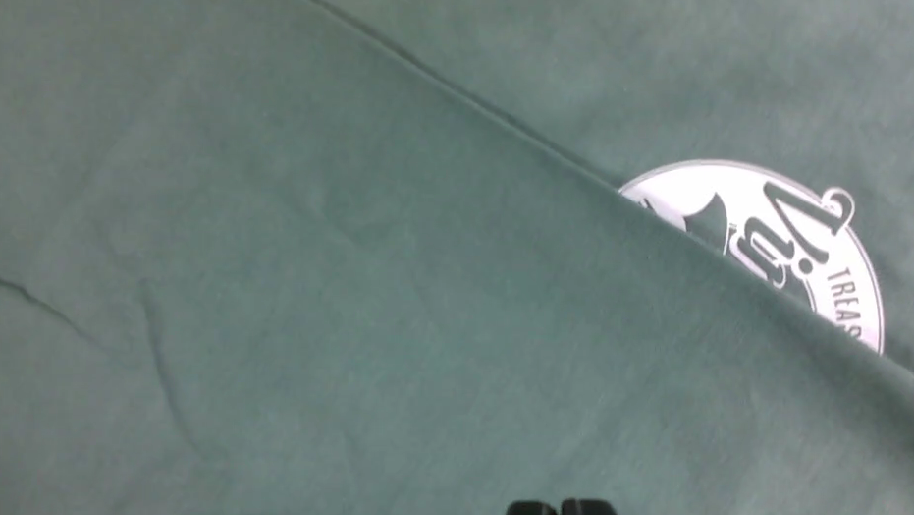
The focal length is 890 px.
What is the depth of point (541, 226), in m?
0.219
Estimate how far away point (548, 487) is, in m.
0.213
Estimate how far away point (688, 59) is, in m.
0.228
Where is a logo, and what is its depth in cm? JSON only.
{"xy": [754, 214], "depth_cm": 22.3}
